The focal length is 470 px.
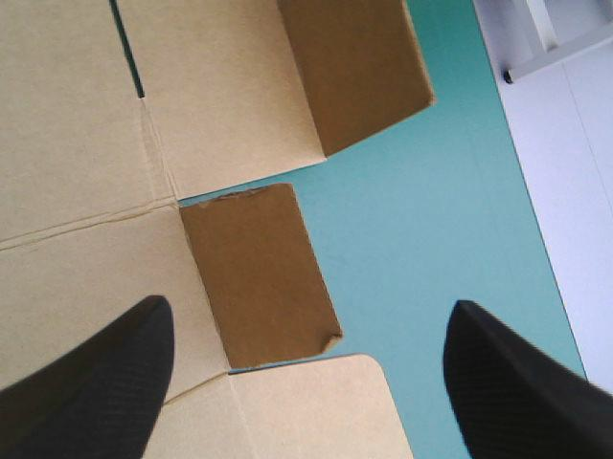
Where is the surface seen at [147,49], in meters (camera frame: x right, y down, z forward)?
(-0.089, -0.089, 0.267)

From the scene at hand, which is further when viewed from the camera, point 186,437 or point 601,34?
point 601,34

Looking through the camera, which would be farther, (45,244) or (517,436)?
(45,244)

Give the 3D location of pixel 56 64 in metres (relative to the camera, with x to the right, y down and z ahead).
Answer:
(-0.126, -0.072, 0.242)

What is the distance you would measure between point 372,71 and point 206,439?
0.220m

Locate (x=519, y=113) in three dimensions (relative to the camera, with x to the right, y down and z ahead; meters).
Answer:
(0.569, -0.251, 1.267)

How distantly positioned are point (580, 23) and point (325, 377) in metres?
1.441

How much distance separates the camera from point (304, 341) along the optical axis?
8.72 inches

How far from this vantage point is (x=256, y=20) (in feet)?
1.005

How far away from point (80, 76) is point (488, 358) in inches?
9.28

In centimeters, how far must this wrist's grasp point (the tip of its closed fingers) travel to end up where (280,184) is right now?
9.9

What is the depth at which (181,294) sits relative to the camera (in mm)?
258

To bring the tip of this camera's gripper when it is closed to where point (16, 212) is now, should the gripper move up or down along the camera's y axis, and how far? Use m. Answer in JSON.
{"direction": "up", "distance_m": 0.030}

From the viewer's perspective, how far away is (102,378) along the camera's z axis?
8.3 cm

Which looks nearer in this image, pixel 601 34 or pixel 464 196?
pixel 464 196

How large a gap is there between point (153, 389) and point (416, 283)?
26.2 cm

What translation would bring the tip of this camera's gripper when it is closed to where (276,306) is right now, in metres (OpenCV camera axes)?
(-0.015, 0.016, 0.105)

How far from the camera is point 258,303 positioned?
0.775 ft

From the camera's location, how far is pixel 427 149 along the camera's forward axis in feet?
1.213

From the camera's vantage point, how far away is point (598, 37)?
1.092 meters

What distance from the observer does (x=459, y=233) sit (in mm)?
374

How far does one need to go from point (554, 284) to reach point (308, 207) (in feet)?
0.851

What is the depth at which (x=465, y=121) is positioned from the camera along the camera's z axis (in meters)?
0.397

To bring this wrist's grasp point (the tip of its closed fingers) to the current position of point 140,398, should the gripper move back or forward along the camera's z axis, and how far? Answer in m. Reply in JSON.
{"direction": "back", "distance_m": 0.021}

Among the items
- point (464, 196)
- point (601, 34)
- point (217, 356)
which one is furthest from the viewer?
point (601, 34)

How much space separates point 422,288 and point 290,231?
6.67 inches

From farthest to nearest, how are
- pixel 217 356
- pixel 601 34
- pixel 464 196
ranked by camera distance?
pixel 601 34 > pixel 464 196 > pixel 217 356
